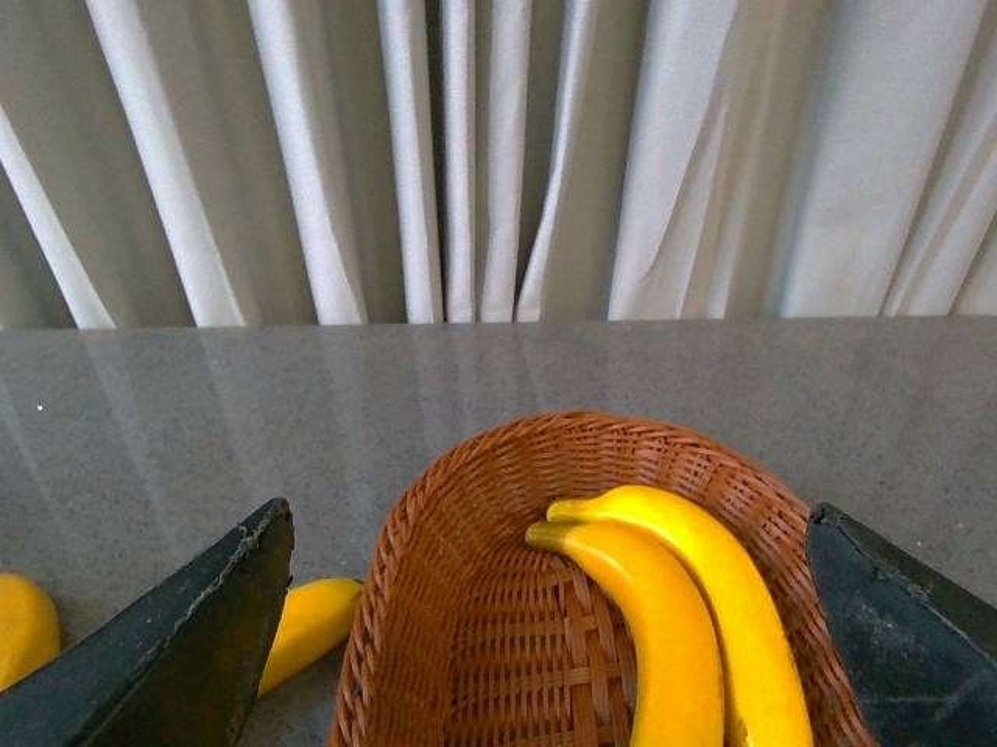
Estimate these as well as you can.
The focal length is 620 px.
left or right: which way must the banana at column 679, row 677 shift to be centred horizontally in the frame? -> left
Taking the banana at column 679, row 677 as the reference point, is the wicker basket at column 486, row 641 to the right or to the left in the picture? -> left
